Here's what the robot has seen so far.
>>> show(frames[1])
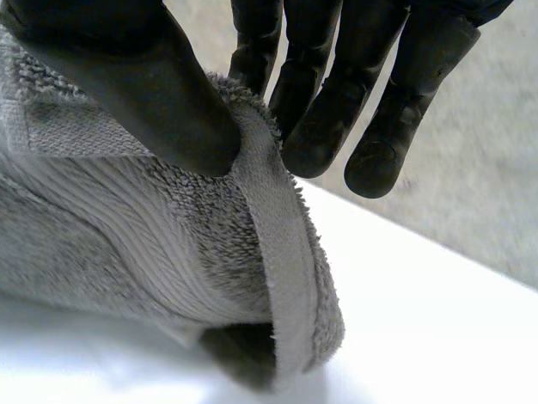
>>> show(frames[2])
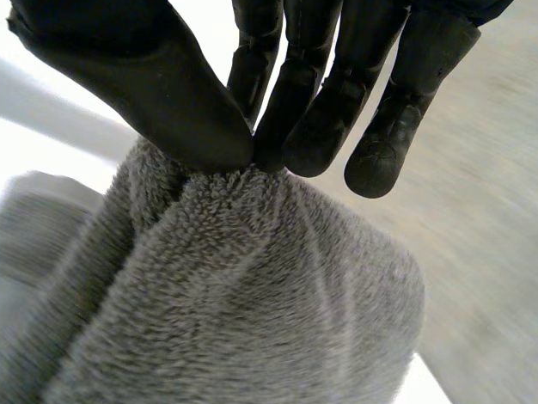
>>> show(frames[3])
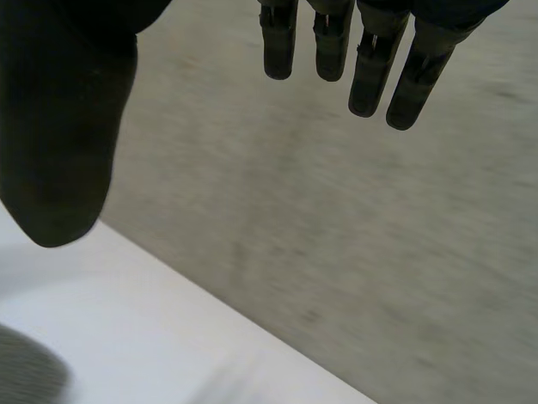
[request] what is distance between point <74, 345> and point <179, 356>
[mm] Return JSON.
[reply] {"value_mm": 141}
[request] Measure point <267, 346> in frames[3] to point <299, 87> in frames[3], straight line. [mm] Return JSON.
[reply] {"value_mm": 479}
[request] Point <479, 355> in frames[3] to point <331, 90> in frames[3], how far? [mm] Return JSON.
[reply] {"value_mm": 514}
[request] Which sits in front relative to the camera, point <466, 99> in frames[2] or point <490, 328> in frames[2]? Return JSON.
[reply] {"value": "point <490, 328> in frames[2]"}
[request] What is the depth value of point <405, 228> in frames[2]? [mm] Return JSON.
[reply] {"value_mm": 629}
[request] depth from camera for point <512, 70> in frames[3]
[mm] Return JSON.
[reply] {"value_mm": 536}
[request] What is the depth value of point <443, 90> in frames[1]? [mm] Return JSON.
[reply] {"value_mm": 550}
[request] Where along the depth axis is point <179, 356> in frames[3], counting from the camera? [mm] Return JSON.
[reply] {"value_mm": 489}
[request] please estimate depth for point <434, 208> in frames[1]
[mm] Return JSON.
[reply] {"value_mm": 579}
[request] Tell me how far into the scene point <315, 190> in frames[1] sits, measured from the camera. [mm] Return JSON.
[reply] {"value_mm": 663}
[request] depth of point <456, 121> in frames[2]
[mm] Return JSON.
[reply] {"value_mm": 622}
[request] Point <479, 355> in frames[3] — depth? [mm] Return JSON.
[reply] {"value_mm": 556}
